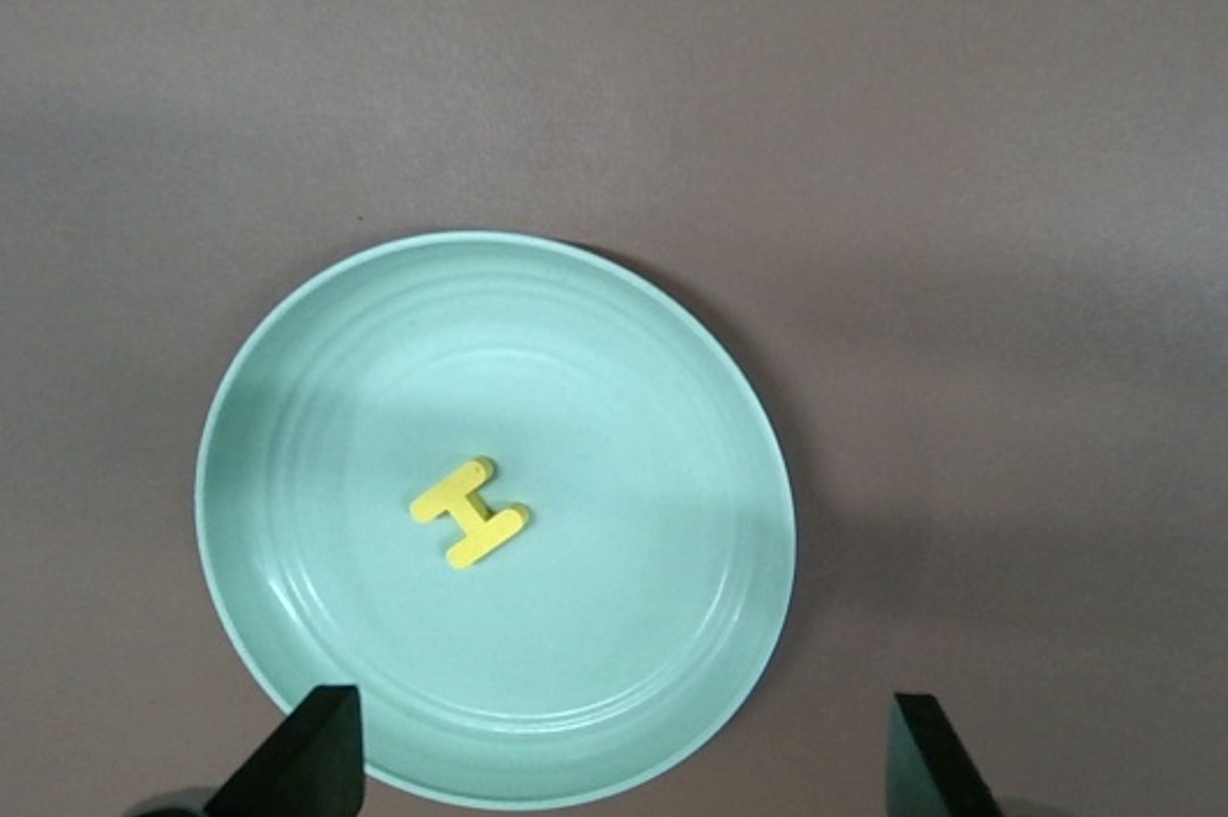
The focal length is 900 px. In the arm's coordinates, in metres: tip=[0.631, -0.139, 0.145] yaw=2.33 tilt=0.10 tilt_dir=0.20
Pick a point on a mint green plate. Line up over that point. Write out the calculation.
Mint green plate: pixel (716, 439)
Spot straight below the gripper: (676, 508)
Gap right in the image: about 0.014 m
Gap up in the image: about 0.024 m
Image right, in the arm's axes = (cos(yaw), sin(yaw)) = (cos(2.33), sin(2.33)) = (-0.688, 0.725)
Image up, in the arm's axes = (-sin(yaw), cos(yaw)) = (-0.725, -0.688)
Move = gap right * image right + gap up * image up = 0.014 * (-0.688, 0.725) + 0.024 * (-0.725, -0.688) = (-0.027, -0.006) m
New position = tip + move = (0.631, -0.139) + (-0.027, -0.006) = (0.604, -0.145) m
Length of the move = sqrt((-0.027)^2 + (-0.006)^2) = 0.028 m
Lined up before moving (within 0.02 m)? 0.028 >= 0.02, so no
